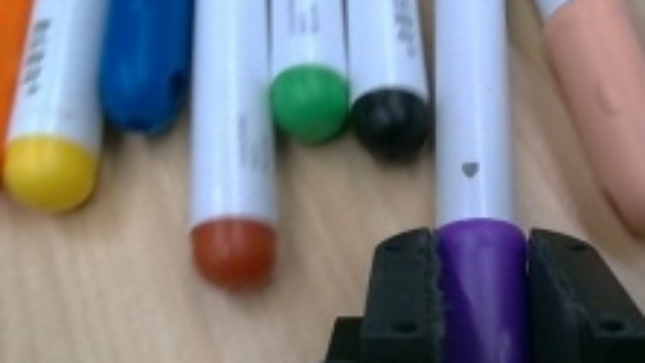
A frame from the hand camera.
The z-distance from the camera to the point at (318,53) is 5.0 inches.
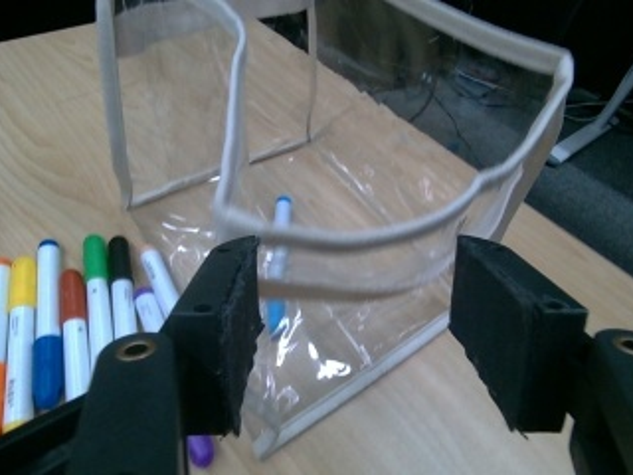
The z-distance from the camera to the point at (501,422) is 11.7 inches.
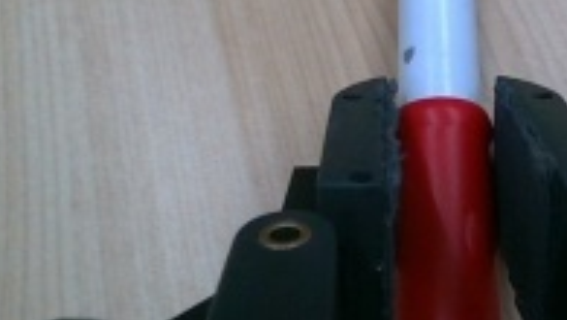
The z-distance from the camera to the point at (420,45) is 3.8 inches.
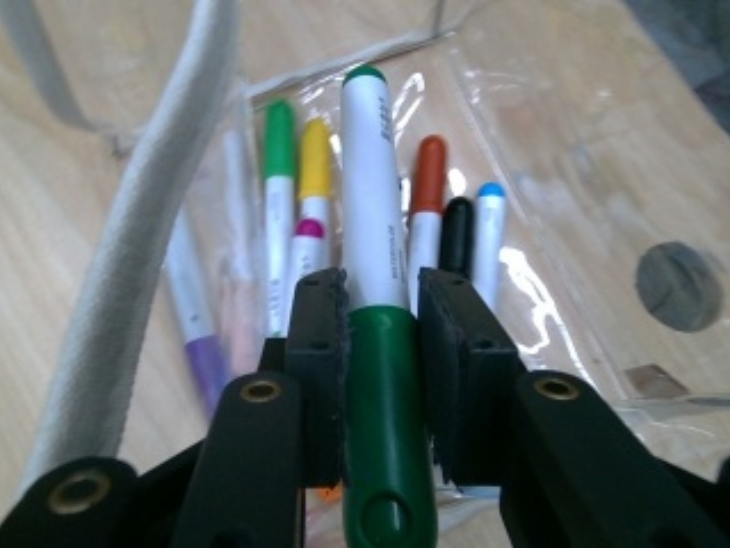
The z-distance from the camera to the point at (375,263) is 4.4 inches.
